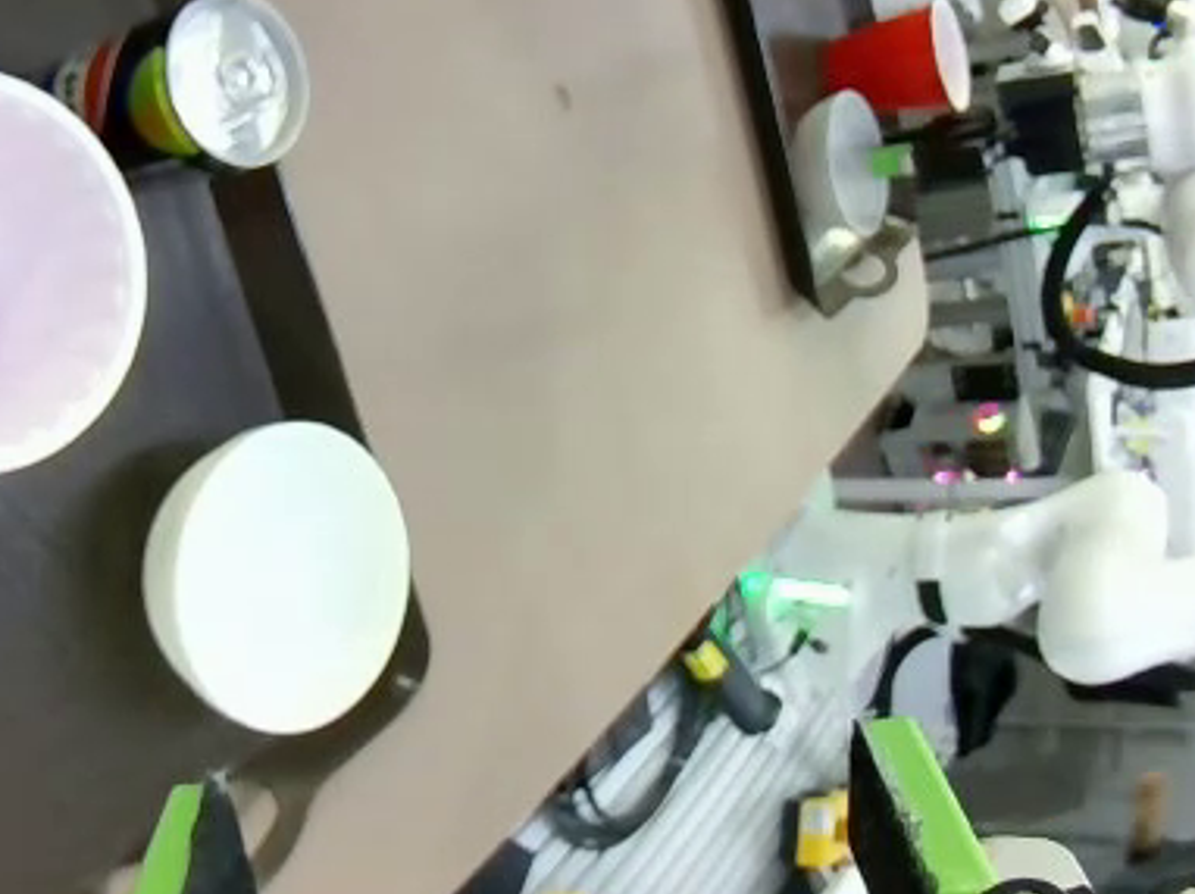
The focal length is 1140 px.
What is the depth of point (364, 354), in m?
0.51
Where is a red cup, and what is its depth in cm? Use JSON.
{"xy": [905, 64], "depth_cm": 88.5}
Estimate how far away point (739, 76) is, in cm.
83.2
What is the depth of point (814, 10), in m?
0.95
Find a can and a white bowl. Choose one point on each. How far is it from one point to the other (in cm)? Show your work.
Can: pixel (201, 85), depth ~ 32.0 cm
White bowl: pixel (279, 542), depth ~ 39.4 cm
Difference in the image plane ~ 14.7 cm
Depth difference = 39.4 - 32.0 = 7.4 cm
Distance = sqrt(difference in the image plane**2 + depth difference**2) = sqrt(14.7**2 + 7.4**2) = 16.5 cm
